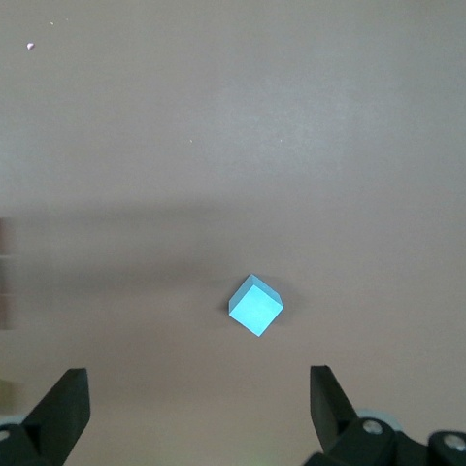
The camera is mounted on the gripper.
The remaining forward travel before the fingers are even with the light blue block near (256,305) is 38.8 cm.
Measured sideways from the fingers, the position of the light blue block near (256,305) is 6.1 cm to the right.
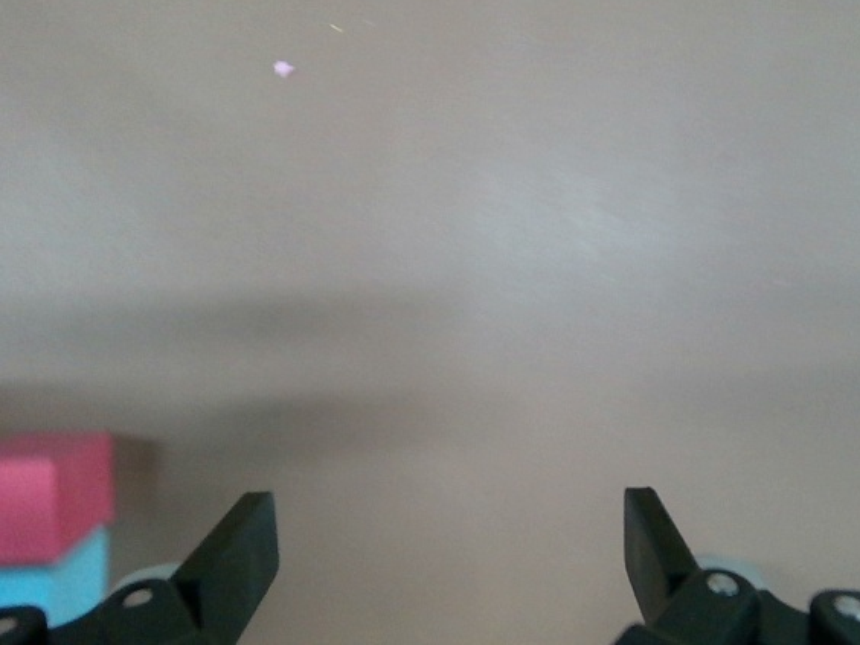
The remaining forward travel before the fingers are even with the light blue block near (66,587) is 18.0 cm.
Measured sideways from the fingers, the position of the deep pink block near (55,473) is 24.5 cm to the left.
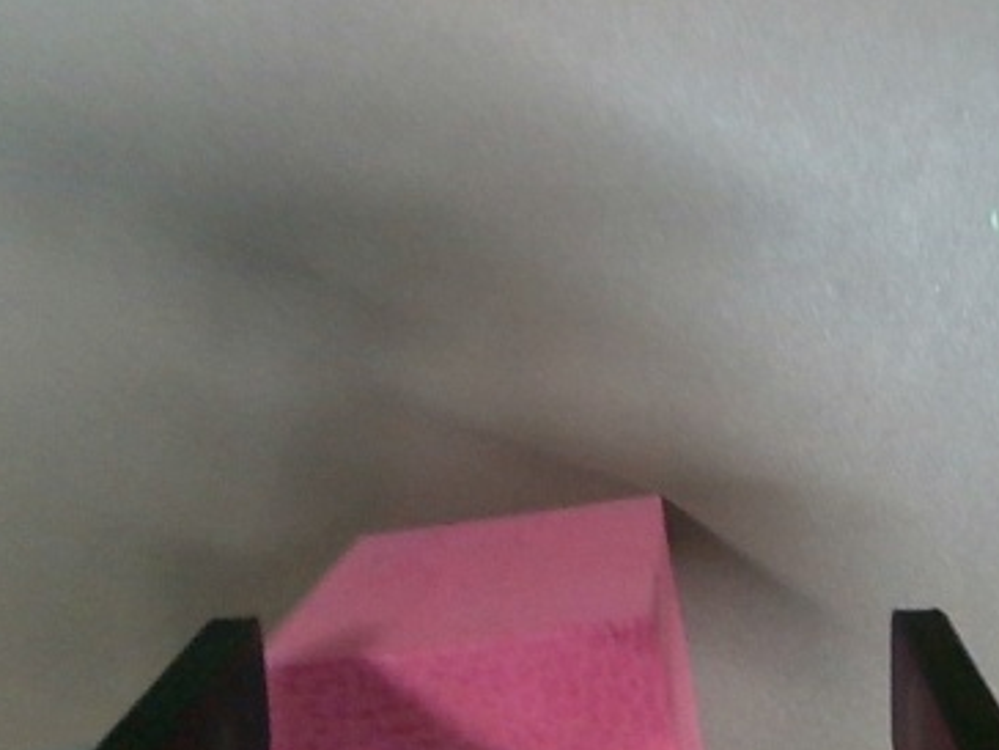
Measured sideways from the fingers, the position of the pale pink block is 1.2 cm to the left.
